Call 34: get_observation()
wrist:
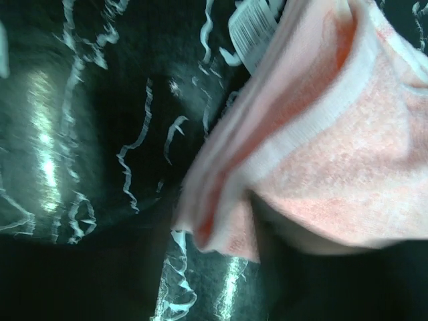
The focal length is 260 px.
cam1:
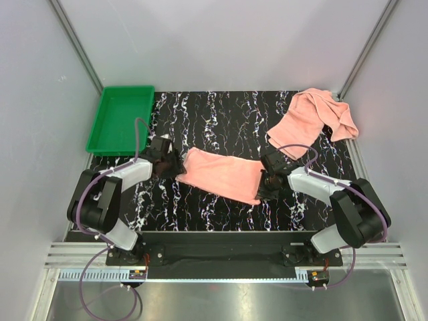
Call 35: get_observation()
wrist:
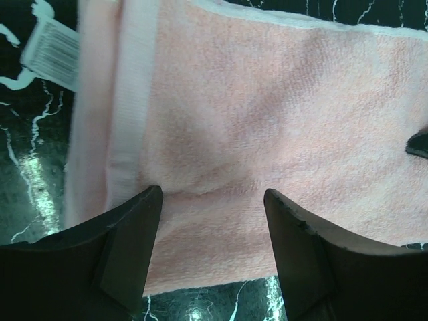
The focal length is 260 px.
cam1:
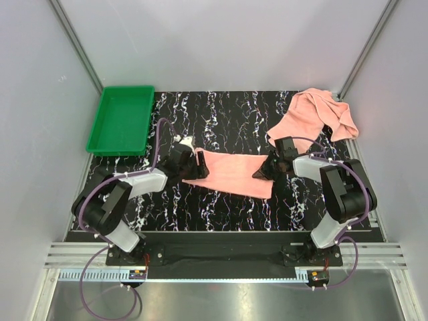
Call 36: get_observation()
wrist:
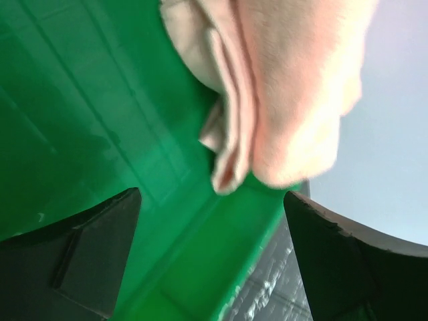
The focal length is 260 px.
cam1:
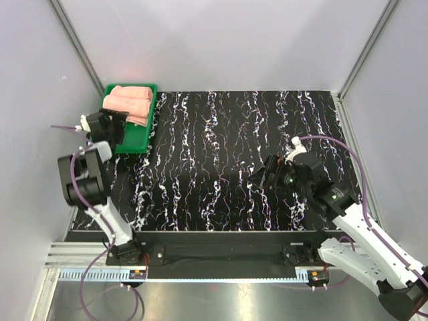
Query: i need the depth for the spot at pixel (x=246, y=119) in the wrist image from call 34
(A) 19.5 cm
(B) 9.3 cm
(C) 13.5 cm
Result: (C) 13.5 cm
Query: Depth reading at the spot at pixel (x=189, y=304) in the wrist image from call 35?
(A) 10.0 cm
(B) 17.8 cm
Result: (B) 17.8 cm
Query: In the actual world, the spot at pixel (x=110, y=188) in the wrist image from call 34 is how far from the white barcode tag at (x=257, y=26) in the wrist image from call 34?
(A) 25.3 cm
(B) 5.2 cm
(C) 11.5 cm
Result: (C) 11.5 cm
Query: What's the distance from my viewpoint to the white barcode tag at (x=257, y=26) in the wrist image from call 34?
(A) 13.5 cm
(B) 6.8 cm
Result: (A) 13.5 cm
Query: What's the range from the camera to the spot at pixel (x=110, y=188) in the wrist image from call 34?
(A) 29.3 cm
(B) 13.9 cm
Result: (B) 13.9 cm
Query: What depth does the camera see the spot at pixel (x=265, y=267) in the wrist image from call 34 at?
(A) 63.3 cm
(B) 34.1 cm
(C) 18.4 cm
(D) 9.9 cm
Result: (D) 9.9 cm
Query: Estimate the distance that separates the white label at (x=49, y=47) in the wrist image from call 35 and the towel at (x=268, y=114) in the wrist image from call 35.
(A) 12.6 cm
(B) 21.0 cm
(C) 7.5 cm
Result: (A) 12.6 cm
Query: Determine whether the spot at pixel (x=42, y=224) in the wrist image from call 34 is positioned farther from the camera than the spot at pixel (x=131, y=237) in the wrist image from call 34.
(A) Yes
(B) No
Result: (A) Yes
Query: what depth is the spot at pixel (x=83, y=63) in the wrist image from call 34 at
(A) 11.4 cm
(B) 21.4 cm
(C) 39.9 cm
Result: (A) 11.4 cm
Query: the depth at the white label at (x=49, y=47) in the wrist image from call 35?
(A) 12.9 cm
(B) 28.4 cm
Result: (A) 12.9 cm
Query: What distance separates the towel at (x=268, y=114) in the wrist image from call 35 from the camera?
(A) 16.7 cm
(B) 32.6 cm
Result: (A) 16.7 cm
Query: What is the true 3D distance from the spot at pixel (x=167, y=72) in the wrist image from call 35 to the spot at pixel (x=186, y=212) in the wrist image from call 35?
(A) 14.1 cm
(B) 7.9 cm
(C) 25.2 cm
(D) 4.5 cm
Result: (B) 7.9 cm
